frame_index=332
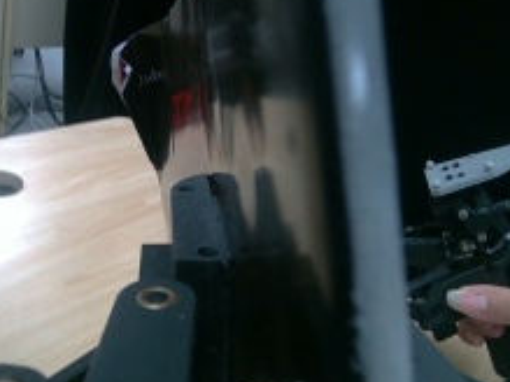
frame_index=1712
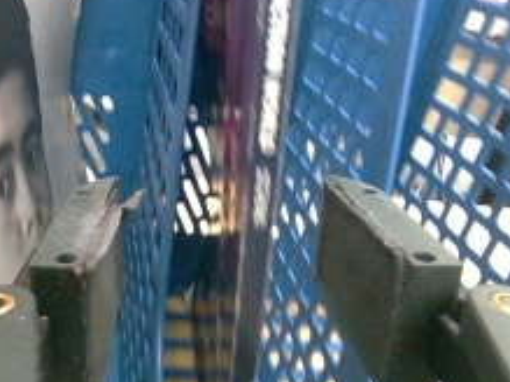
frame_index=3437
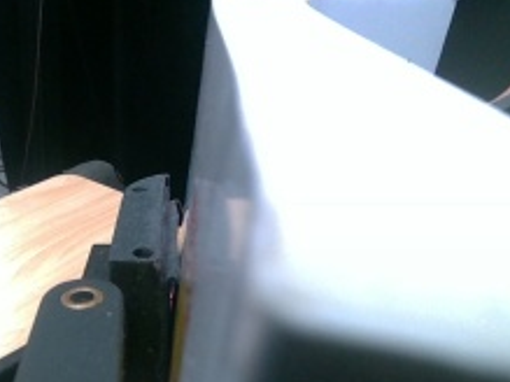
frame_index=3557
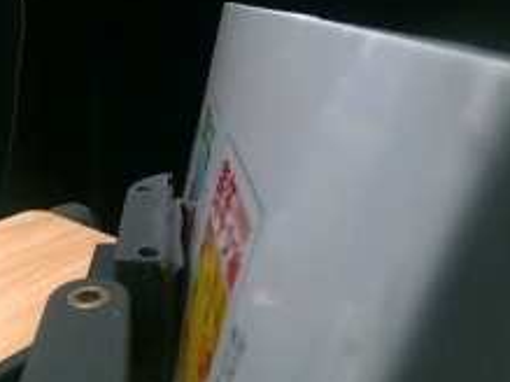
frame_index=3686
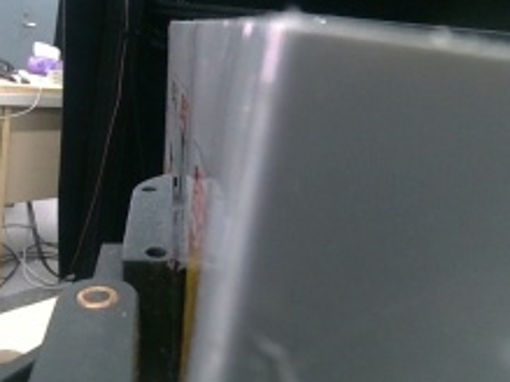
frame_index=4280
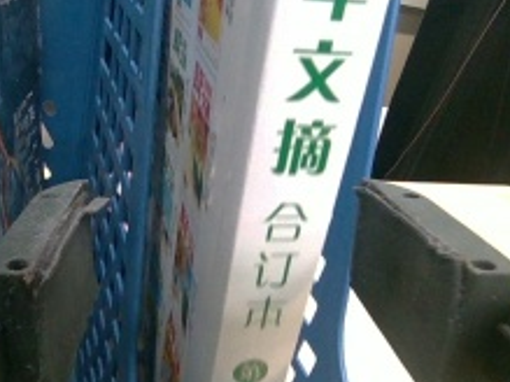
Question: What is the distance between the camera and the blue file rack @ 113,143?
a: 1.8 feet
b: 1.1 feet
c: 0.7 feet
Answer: c

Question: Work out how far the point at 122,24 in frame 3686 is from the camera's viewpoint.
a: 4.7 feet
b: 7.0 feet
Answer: a

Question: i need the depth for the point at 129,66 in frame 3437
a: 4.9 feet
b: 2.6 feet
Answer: a

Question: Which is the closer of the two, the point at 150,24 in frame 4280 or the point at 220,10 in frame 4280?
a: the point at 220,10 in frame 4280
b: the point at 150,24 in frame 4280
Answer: a

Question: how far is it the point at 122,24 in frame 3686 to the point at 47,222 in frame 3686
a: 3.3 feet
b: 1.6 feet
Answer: a

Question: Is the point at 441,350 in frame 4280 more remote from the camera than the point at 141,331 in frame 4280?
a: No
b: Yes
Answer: a

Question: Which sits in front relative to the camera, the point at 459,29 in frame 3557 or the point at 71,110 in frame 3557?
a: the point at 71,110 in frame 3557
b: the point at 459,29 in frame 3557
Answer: b

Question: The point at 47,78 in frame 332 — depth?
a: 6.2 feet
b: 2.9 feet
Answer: a

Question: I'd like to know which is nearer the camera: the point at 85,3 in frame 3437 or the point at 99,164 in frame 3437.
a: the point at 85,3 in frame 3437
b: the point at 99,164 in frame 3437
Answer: a

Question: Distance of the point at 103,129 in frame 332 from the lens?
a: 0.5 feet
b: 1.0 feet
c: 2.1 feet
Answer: c

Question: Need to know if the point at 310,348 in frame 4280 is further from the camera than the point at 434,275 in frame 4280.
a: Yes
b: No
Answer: a

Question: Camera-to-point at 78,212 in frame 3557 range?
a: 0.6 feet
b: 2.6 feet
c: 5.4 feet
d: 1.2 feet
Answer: c

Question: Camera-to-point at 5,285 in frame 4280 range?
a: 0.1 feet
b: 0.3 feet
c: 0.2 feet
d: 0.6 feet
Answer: c

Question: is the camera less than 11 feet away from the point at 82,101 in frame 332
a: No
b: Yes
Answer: b

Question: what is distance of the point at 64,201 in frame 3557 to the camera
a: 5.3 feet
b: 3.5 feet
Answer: a

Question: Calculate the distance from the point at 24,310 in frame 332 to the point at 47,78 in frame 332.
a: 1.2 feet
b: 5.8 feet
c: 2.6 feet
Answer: b

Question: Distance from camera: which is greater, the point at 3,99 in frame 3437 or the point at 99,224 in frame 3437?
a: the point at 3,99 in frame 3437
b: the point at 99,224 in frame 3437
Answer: a

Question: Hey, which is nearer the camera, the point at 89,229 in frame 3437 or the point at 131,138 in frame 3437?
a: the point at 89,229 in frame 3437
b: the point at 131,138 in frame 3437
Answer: a

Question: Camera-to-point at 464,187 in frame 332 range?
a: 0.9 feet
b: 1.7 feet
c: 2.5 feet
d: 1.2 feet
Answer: d

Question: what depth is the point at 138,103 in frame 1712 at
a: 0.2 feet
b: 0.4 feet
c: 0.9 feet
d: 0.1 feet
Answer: c

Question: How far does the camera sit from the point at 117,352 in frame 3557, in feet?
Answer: 0.2 feet

